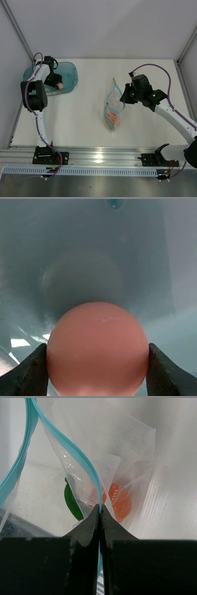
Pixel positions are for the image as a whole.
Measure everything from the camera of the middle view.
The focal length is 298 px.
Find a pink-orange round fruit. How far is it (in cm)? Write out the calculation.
Location: (98, 328)
Endpoints: (47, 358), (148, 358)
Apparent size = 148 − 47 = 101 px
Actual size ≈ 4.4 cm
Distance from the camera = focal length × actual size ÷ apparent size = 298 × 4.4 ÷ 101 = 13.0 cm
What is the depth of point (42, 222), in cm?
12.1
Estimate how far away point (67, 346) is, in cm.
12.3
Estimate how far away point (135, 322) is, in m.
0.135
